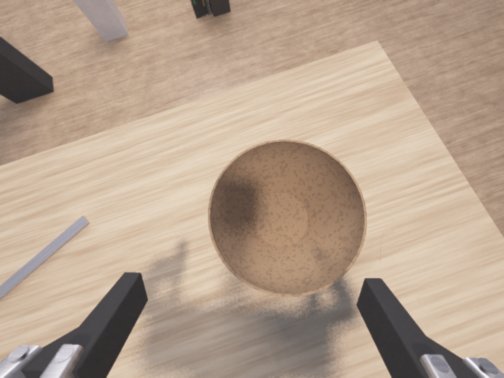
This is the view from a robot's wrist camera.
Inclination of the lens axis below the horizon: 75°
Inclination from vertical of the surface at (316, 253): 37°
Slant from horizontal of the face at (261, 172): 55°
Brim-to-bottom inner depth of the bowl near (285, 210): 5.2 cm
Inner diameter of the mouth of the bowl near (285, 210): 11.3 cm
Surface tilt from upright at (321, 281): 11°
